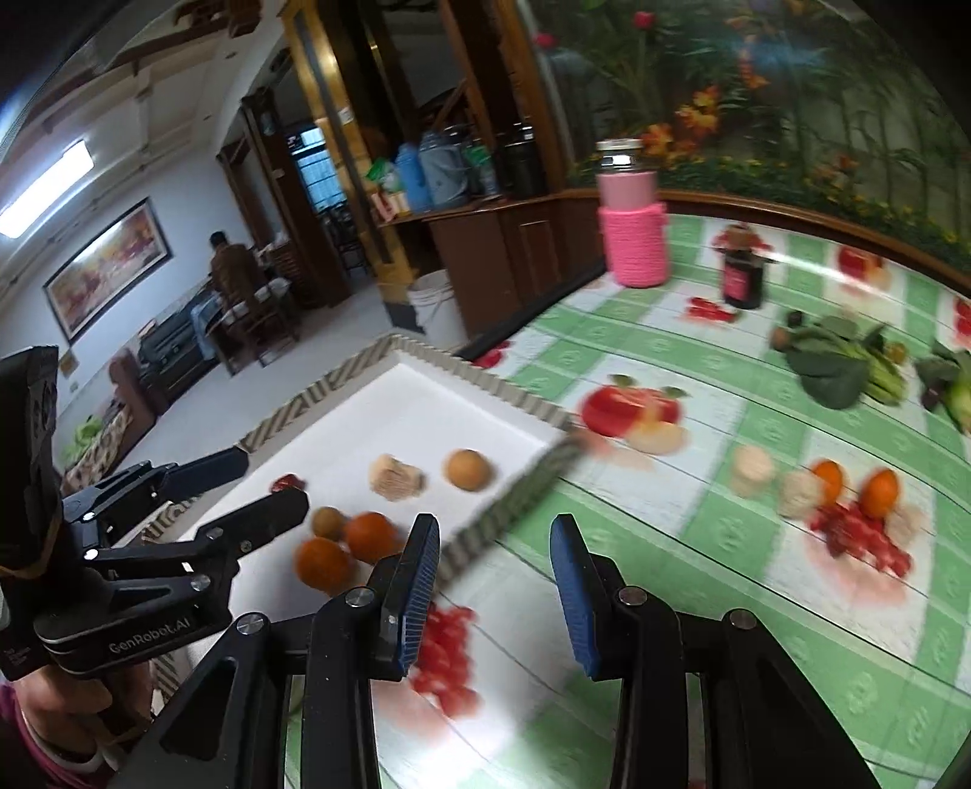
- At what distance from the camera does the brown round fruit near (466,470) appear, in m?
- 0.232 m.
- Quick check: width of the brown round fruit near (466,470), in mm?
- 30 mm.
